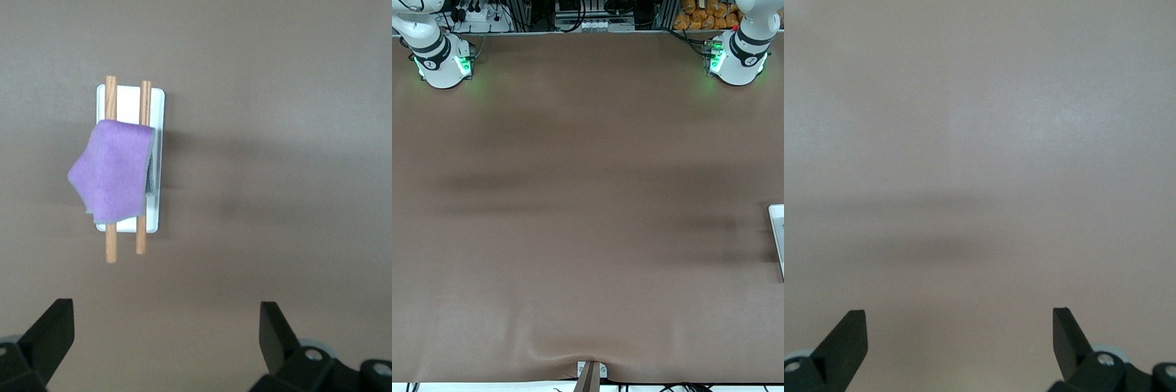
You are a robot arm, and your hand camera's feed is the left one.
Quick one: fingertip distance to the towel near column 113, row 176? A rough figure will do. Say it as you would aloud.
Twenty-six centimetres.
